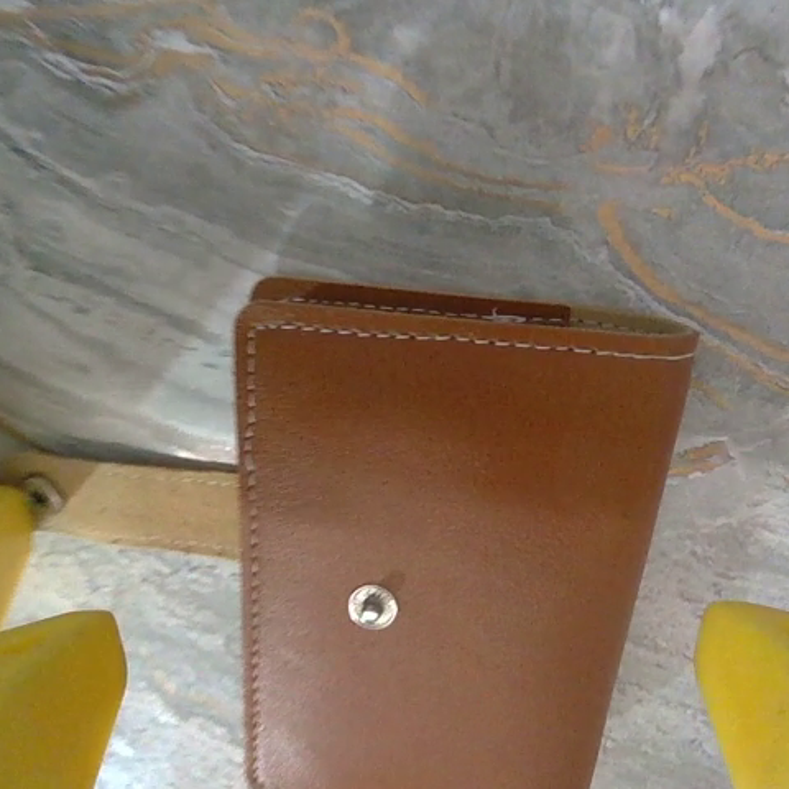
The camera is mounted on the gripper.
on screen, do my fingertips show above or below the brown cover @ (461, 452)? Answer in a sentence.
In the photo, the fingertips are below the brown cover @ (461, 452).

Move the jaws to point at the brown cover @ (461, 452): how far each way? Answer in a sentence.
8 millimeters right and 20 millimeters up should do it.

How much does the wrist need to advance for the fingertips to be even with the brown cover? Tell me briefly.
About 20 millimeters along the axis.

